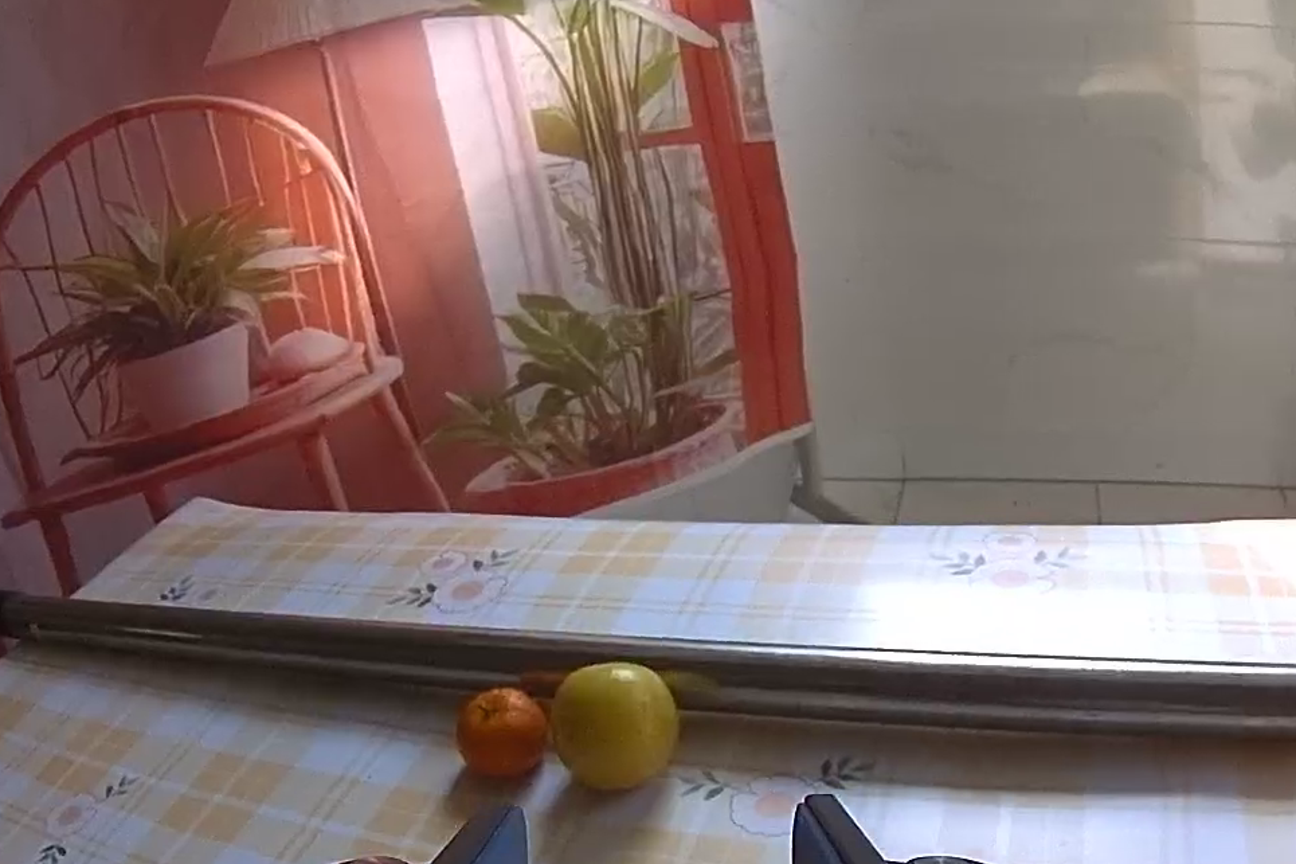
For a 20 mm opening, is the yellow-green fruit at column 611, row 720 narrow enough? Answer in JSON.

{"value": false}

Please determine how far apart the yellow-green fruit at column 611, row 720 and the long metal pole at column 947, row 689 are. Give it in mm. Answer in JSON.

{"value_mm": 119}

